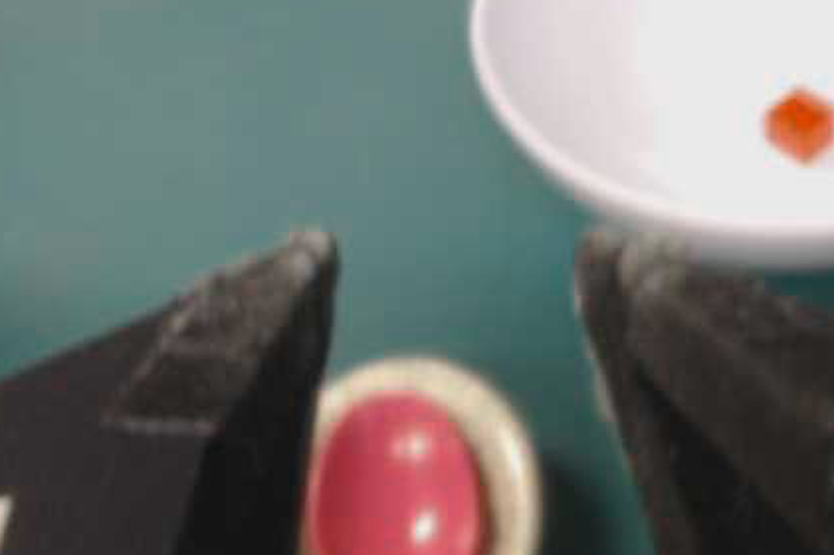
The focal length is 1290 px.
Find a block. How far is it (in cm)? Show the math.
Position in the image: (803, 123)
Edges: (780, 147), (826, 101)
Span in pixels = √((826 - 780)² + (147 - 101)²) = 65 px
Physical span ≈ 1.8 cm
Distance = focal length × physical span / span in pixels = 1290 × 1.8 / 65 = 35.7 cm
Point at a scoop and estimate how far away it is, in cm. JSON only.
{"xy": [397, 518], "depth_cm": 29.4}
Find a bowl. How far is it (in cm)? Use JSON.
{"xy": [623, 22], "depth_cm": 39.5}
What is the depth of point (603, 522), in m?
0.315
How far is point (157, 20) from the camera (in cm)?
48.0
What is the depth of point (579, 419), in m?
0.335
